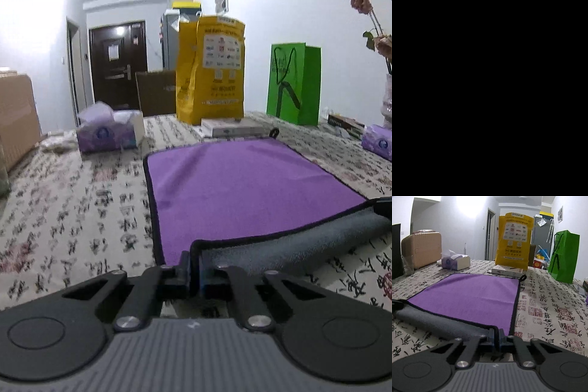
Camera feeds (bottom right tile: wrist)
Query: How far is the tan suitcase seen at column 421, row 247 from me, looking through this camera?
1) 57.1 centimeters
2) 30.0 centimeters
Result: 1)
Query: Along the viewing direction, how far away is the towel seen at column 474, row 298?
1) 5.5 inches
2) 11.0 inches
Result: 2)
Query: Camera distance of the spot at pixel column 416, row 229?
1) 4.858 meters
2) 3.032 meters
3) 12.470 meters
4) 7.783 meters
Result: 2)
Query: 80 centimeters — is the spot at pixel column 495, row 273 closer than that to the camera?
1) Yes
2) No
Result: 1)
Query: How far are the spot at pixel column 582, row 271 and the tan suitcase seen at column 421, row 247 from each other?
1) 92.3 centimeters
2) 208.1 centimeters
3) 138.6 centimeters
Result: 3)
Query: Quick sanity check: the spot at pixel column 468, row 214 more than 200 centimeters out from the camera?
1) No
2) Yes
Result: 2)
